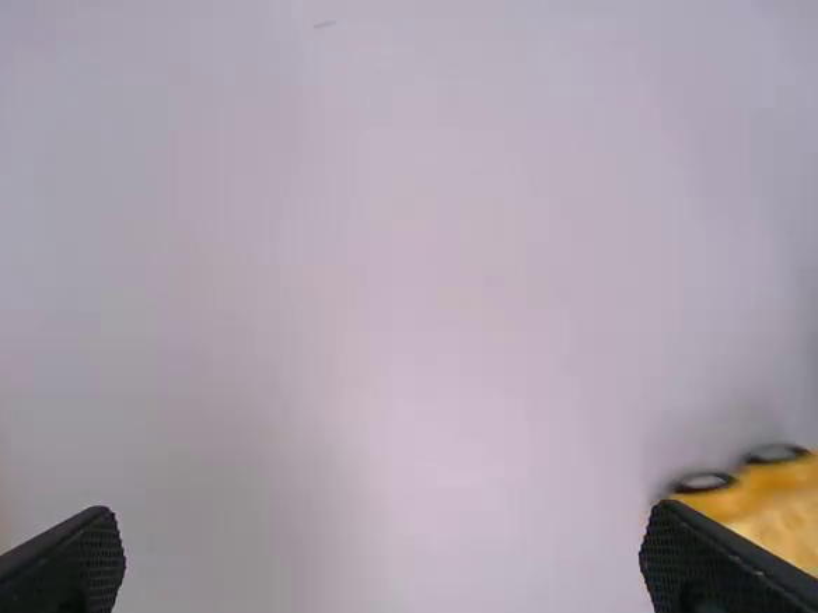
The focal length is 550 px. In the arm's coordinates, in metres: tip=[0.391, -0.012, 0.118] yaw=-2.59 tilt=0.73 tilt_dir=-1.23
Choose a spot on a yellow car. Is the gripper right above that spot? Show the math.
Yellow car: at (772, 510)
Going straight down, the gripper lands at: (320, 502)
Gap right in the picture ≈ 0.206 m
Gap up in the picture ≈ -0.005 m
Picture right, in the arm's axes = (cos(yaw), sin(yaw)) = (cos(-2.59), sin(-2.59)) = (-0.852, -0.524)
Picture up, in the arm's axes = (-sin(yaw), cos(yaw)) = (0.524, -0.852)
Move = gap right * picture right + gap up * picture up = 0.206 * (-0.852, -0.524) + (-0.005) * (0.524, -0.852) = (-0.178, -0.104) m
New position = tip + move = (0.391, -0.012) + (-0.178, -0.104) = (0.213, -0.116) m
Length of the move = sqrt((-0.178)^2 + (-0.104)^2) = 0.206 m
Lined up (within 0.02 m)? 0.206 >= 0.02, so no
